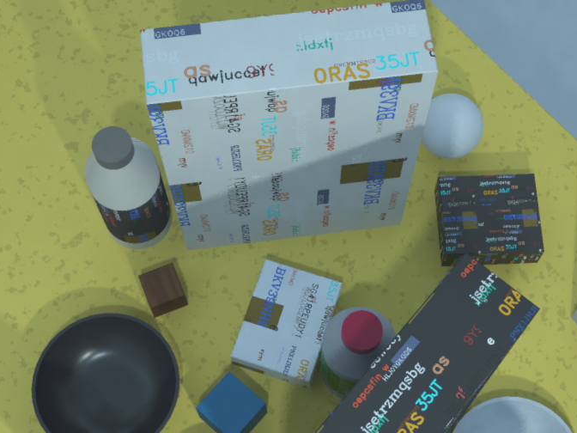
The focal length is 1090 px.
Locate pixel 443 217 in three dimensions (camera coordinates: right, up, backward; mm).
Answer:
(131, -1, -918)

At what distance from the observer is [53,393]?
883 mm

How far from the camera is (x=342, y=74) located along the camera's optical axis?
0.69 metres

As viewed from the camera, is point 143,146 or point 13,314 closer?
point 143,146

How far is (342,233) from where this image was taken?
0.95 meters

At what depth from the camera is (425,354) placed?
0.62 metres

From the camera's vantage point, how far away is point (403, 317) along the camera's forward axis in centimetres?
91.9

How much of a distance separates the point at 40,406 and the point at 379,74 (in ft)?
1.28

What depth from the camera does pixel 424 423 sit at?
2.004 ft

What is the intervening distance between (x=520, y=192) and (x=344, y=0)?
25.6 cm

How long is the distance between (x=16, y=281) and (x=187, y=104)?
1.045 feet

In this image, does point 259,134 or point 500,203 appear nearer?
point 259,134

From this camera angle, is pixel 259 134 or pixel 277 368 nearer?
pixel 259 134

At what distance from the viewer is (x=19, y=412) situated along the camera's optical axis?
892 mm

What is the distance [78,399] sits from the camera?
0.89 metres

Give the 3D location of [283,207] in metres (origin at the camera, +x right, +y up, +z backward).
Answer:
(-0.004, 0.007, -0.877)

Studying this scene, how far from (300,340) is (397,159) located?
17.4 centimetres
